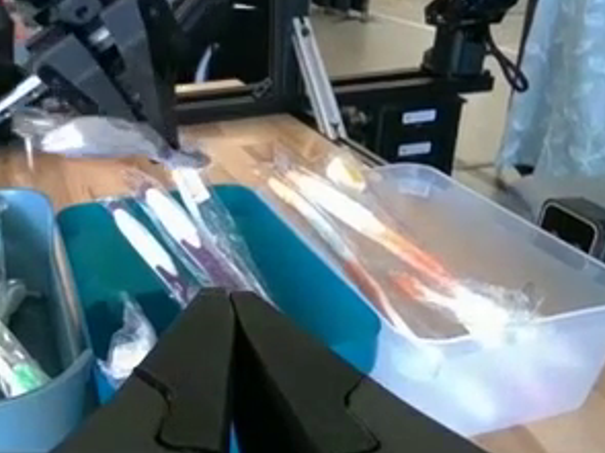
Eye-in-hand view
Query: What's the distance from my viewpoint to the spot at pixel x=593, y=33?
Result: 2.314 m.
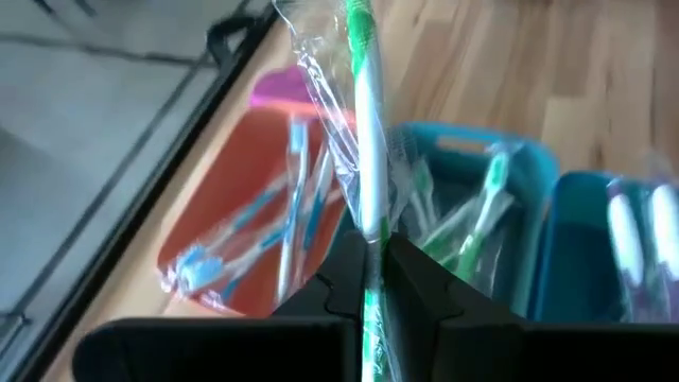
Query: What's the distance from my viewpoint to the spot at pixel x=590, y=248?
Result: 0.289 m.
